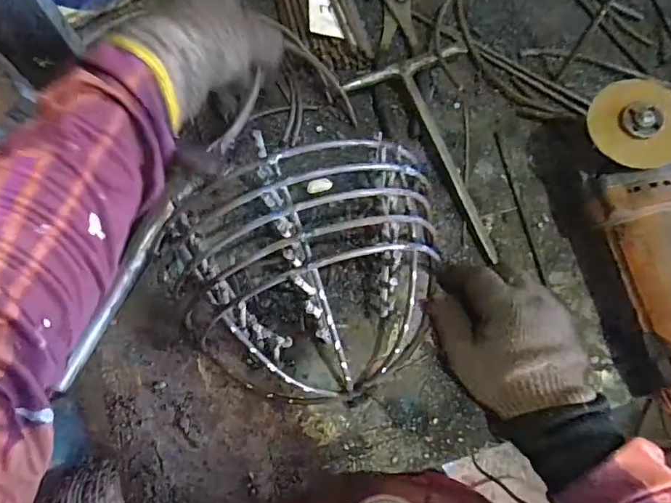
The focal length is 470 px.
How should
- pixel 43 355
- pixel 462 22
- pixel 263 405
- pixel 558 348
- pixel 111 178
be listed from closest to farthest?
pixel 43 355 → pixel 111 178 → pixel 558 348 → pixel 263 405 → pixel 462 22

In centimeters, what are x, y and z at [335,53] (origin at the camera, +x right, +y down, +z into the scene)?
(-0.2, -20.0, 47.5)

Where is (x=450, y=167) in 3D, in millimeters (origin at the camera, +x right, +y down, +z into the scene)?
(106, -78, 445)

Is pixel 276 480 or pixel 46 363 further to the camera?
pixel 276 480

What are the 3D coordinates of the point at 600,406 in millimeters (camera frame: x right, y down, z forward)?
(194, 115, 356)

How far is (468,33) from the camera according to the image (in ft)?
1.622

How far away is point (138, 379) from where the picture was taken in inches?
15.43

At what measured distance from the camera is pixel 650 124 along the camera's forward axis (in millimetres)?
369

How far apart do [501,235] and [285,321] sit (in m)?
0.214

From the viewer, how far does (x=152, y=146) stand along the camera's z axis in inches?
11.47

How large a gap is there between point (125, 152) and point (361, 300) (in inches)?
9.32

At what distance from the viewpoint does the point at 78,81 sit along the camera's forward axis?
260 mm

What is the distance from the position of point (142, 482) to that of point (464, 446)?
0.265 metres

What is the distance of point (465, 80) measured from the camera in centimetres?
48.8

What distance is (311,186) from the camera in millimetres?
447

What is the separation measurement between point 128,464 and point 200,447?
0.059 meters

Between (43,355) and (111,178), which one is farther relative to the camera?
(111,178)

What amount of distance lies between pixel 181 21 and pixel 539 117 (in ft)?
1.113

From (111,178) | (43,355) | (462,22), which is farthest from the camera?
(462,22)

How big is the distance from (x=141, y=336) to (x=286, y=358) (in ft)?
0.427

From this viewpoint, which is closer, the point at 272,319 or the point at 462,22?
the point at 272,319

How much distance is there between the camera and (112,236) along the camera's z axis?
27.6cm

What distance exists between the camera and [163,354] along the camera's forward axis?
40.0cm
